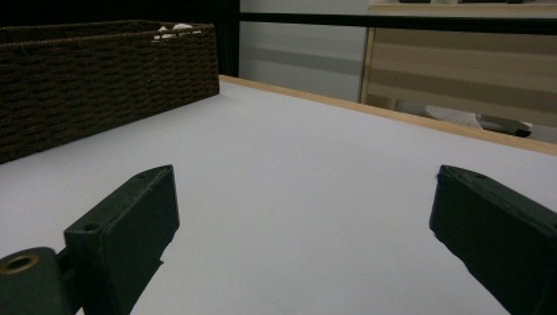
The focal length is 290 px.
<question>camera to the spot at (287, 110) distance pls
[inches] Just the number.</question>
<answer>17.9</answer>
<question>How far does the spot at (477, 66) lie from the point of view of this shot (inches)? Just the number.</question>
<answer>45.7</answer>
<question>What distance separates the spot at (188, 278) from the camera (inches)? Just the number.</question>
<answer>7.3</answer>
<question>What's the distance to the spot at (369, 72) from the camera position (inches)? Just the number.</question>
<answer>57.4</answer>
